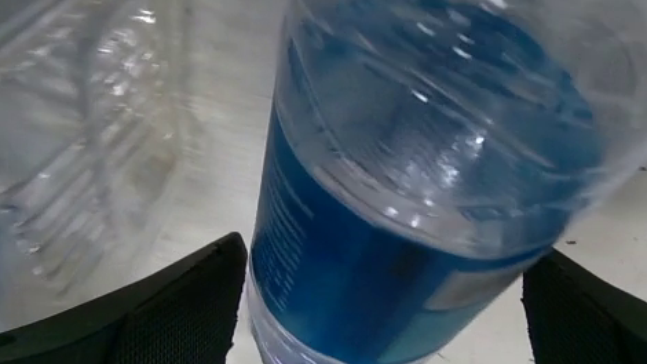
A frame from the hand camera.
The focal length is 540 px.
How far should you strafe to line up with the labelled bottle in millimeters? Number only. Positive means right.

28

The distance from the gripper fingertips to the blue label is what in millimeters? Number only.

38

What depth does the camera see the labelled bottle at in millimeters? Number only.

108

